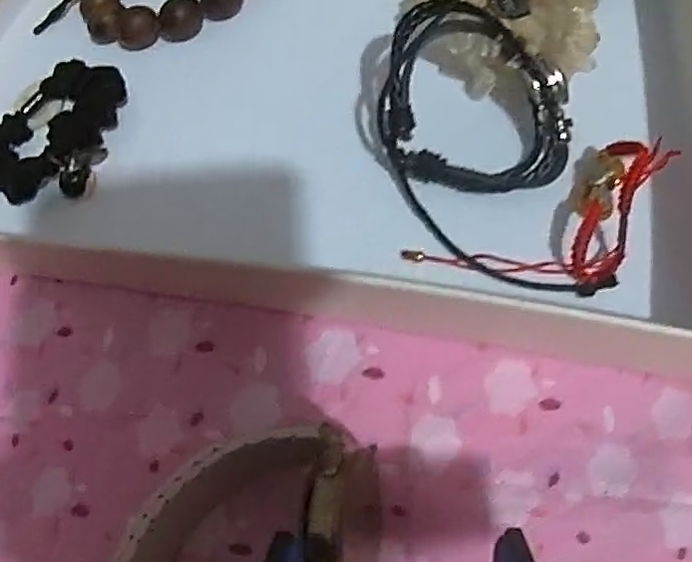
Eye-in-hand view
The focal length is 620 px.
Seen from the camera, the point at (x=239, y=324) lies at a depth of 0.19 meters.
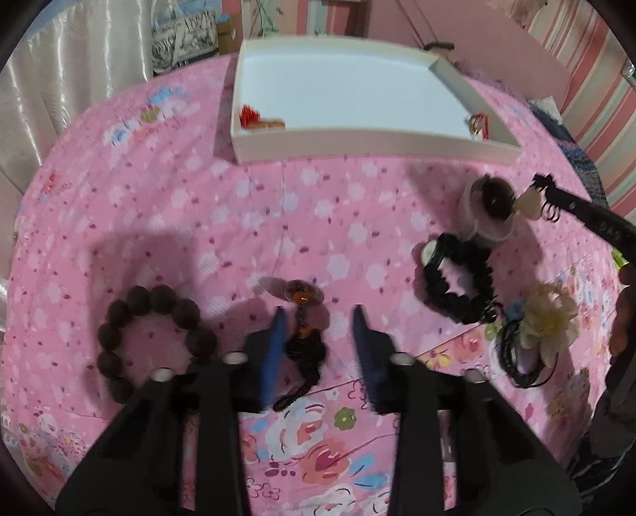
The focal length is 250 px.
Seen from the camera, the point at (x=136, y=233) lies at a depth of 0.15 meters.
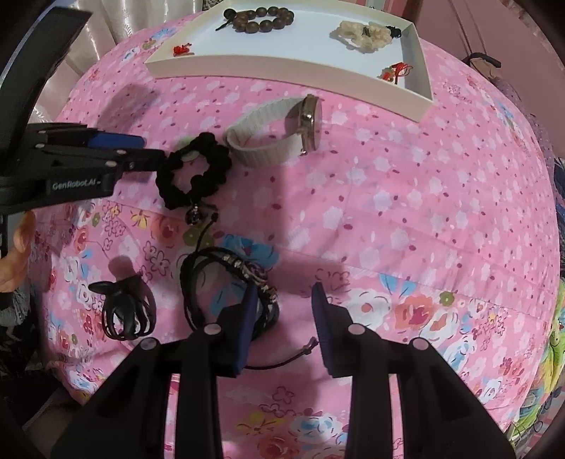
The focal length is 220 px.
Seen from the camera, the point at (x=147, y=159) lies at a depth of 0.13 meters.
